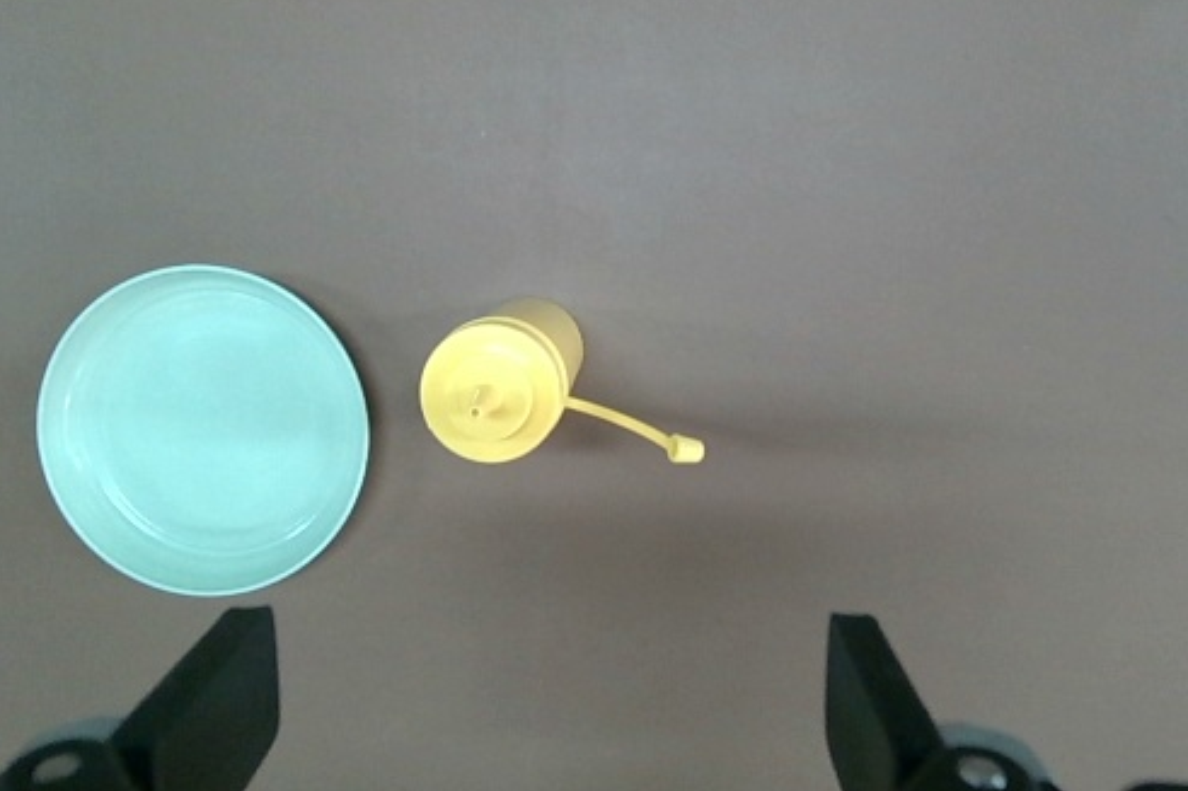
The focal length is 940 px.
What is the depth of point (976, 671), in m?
0.58
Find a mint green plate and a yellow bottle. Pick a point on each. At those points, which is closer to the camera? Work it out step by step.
Mint green plate: at (199, 407), depth ~ 56.7 cm
Yellow bottle: at (497, 383), depth ~ 39.9 cm
Depths: 39.9 < 56.7
Answer: yellow bottle
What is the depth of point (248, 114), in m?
0.56
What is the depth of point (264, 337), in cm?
56.2
